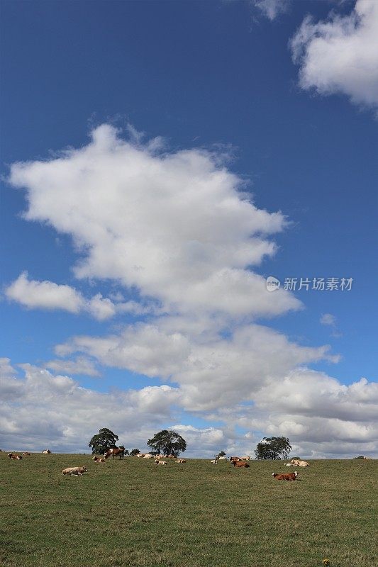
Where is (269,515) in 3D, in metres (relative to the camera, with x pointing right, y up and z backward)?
(4.37, -12.67, -24.02)

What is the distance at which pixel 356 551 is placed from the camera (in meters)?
17.7

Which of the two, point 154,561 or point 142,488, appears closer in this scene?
point 154,561

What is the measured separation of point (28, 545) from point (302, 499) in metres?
19.3

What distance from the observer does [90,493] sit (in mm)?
29812

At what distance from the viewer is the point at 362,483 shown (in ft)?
127

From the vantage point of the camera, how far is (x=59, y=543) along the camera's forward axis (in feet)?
57.8

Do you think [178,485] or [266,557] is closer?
[266,557]

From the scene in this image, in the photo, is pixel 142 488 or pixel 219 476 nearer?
pixel 142 488

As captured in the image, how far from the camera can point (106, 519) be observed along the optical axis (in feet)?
71.9

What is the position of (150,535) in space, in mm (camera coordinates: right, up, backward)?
(-1657, -10912, -19047)

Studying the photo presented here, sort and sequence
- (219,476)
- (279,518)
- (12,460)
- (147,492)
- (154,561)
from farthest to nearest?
1. (12,460)
2. (219,476)
3. (147,492)
4. (279,518)
5. (154,561)

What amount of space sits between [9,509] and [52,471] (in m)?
19.1

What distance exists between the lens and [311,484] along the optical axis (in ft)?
123

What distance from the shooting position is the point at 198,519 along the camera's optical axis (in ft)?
73.6

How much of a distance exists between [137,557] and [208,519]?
7.78 m

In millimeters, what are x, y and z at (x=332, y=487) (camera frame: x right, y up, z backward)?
(11808, -16723, -36094)

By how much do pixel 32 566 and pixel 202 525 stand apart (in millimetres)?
9052

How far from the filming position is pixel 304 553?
683 inches

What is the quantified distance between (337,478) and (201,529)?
26157 mm

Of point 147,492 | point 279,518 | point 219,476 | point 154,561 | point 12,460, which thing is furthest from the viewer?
point 12,460

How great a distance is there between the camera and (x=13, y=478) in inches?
1419

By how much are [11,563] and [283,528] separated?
12.5 meters
